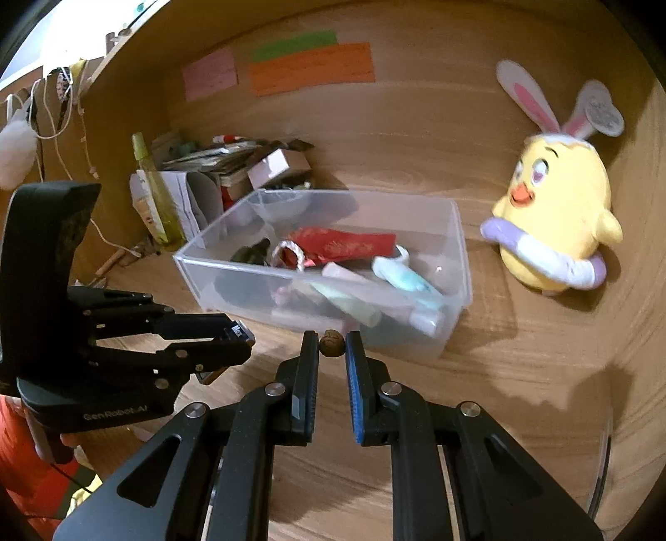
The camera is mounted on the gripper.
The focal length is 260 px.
Please report the distance between the lens and pixel (289, 347). Report lengths in m. Number only. -> 0.22
What distance separates pixel (341, 376) from pixel (156, 377)? Report lengths in m. Number only. -> 0.14
Of the two, pixel (341, 376) and pixel (137, 284), which is closest to the camera? -> pixel (341, 376)
depth of pixel (381, 393)
Report lengths in m. Number only. -> 0.08
am i right that pixel (156, 377) is further from camera than pixel (356, 428)
Reply YES or NO. -> YES
Camera distance of pixel (334, 90)? Report lengths in m. Number only. -> 0.30
Taking depth into account, what's the distance between pixel (289, 347) and pixel (356, 428)? Report lengths in m. Number only. -> 0.16
Distance between pixel (334, 90) and pixel (137, 284) please
Report lengths in m. Number only. -> 0.42
